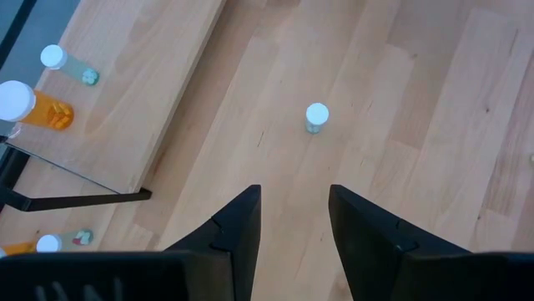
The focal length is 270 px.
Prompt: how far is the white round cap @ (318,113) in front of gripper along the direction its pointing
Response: 22.2 centimeters

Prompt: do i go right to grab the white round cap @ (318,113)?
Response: Yep

